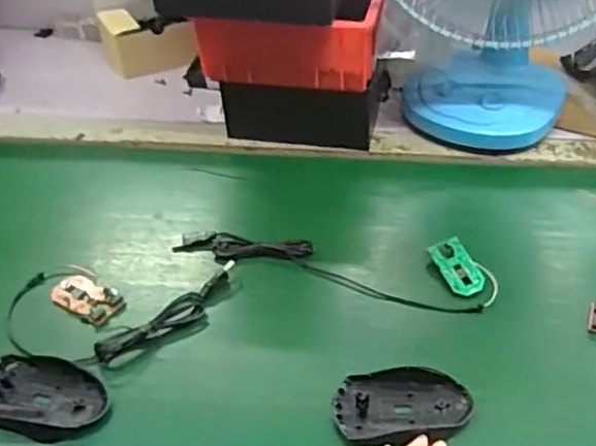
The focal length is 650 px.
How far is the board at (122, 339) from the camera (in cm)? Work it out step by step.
Opposite edges: (5, 322), (207, 312)
True size ≈ 18.6 cm
Size in pixels = √((207 − 5)² + (322 − 312)²) = 202 px
Distance = focal length × true size / size in pixels = 650 × 18.6 / 202 = 59.9 cm
